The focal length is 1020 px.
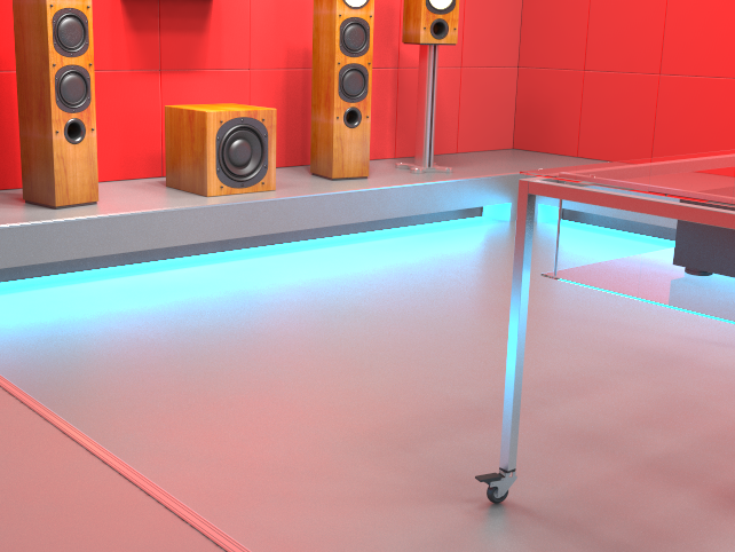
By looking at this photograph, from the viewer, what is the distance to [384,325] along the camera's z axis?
11.1 feet

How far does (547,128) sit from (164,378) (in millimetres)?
3958

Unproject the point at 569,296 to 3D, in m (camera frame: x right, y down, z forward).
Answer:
(0.76, 0.08, 3.84)

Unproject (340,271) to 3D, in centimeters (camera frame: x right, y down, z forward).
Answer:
(-11, -2, 411)

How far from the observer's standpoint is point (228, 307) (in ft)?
11.6

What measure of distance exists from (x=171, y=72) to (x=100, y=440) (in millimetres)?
2747

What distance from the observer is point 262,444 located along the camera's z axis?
7.77 ft

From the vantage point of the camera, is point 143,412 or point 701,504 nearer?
point 701,504

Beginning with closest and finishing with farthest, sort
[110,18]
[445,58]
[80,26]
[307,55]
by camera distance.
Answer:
[80,26], [110,18], [307,55], [445,58]

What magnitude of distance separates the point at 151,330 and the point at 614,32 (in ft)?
11.8

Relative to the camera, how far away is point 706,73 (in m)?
5.37

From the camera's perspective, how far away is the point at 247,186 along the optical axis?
441cm

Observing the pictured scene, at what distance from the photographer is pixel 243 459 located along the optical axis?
2.28 meters

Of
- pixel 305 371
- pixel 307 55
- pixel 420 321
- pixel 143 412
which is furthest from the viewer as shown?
pixel 307 55

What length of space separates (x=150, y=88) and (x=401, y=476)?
118 inches

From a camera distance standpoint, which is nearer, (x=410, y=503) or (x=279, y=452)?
(x=410, y=503)

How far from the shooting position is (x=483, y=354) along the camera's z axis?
311cm

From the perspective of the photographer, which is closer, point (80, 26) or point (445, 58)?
point (80, 26)

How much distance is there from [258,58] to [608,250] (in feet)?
6.35

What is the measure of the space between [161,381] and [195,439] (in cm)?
42

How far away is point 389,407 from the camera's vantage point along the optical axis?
104 inches

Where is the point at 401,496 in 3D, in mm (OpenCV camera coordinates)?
(71, 464, 2133)

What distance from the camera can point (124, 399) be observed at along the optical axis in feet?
8.62
